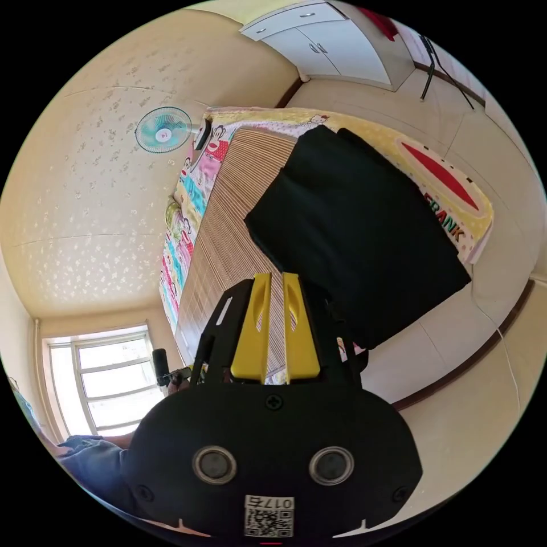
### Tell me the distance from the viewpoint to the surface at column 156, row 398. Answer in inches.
52.4 in

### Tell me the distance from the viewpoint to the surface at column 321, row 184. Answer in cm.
20.7 cm

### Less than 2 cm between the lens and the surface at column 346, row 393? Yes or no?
No

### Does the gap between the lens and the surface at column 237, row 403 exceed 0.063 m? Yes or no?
No

